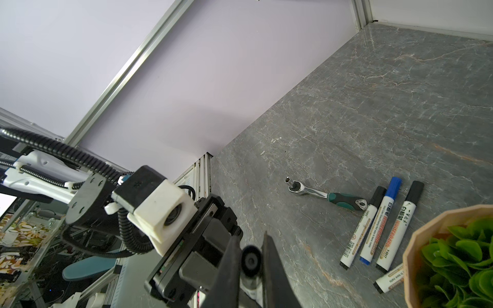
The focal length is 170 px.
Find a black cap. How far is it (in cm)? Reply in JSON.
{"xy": [416, 186], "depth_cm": 26.3}
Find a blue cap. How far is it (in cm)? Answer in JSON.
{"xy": [394, 185], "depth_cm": 28.1}
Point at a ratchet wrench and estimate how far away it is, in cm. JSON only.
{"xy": [344, 200], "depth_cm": 30.9}
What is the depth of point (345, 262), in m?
0.268
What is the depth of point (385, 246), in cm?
25.1
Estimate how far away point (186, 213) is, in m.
0.141
